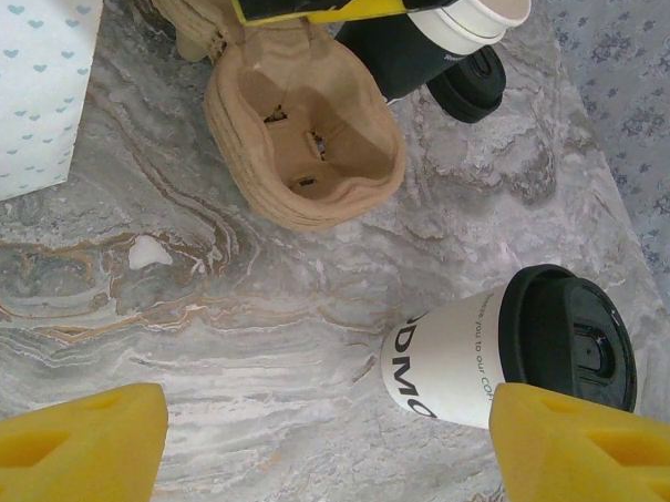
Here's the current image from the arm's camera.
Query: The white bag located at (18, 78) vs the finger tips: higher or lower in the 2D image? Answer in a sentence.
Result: In the 2D image, the white bag located at (18, 78) appears higher than the finger tips.
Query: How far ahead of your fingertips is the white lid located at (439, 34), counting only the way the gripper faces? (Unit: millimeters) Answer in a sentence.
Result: The approach-axis offset between the TCP and the white lid located at (439, 34) is 210 mm.
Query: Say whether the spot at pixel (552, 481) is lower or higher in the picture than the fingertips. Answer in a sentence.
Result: The spot at pixel (552, 481) is lower in the picture.
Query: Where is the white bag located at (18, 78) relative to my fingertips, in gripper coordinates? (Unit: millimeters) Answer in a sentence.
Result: The fingertips will meet the white bag located at (18, 78) after a gripper-frame move of 92 mm left, 61 mm up and 66 mm forward.
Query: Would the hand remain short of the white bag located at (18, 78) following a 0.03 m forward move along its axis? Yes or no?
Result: yes
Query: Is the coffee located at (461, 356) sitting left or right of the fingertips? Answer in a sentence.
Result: To bring the tool in line with the coffee located at (461, 356), nudge it right.
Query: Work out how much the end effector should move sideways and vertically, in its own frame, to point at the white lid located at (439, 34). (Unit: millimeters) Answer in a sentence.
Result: The alignment correction needed for the white lid located at (439, 34) in the gripper's frame is 64 mm right and 73 mm up.
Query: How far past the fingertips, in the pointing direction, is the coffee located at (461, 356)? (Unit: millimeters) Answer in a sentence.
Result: Along the tool axis, the coffee located at (461, 356) sits beyond the tool tip by 106 mm.
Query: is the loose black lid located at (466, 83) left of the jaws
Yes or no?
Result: no
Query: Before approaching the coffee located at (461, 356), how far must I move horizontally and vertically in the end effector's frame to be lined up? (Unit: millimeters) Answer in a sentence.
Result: The sideways and vertical offset from the gripper's axis to the coffee located at (461, 356) is 68 mm right and 74 mm down.
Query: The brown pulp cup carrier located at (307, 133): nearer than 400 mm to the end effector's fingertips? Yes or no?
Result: yes
